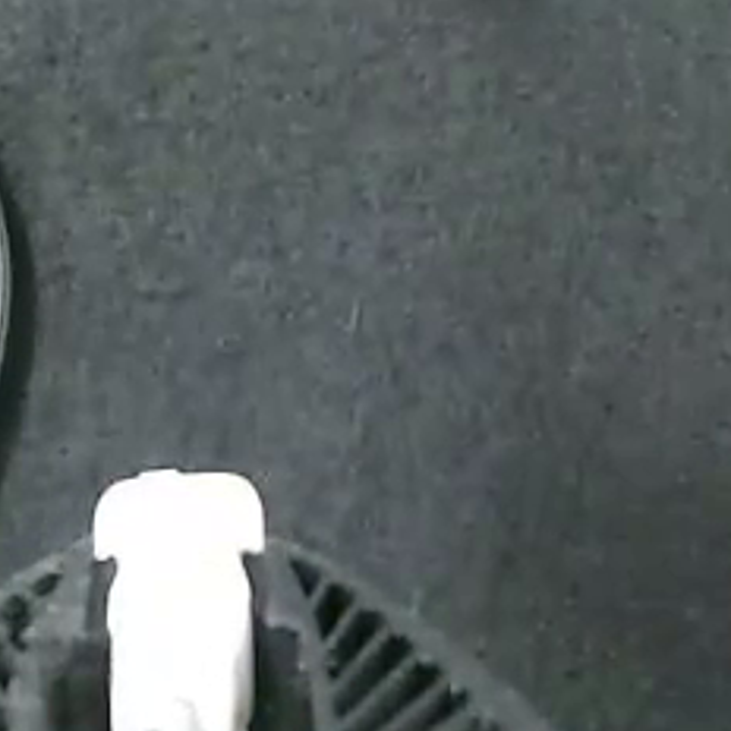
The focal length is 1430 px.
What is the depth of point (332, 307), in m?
0.20
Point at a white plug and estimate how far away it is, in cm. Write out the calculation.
Pixel: (178, 546)
Edges: (109, 626), (251, 612)
Size in the image = sqrt((251 - 109)**2 + (626 - 612)**2) = 143 px
Real size ~ 1.2 cm
Distance = focal length * real size / size in the image = 1430 * 1.2 / 143 = 12.0 cm
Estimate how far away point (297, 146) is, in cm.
20.4
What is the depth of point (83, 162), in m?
0.21
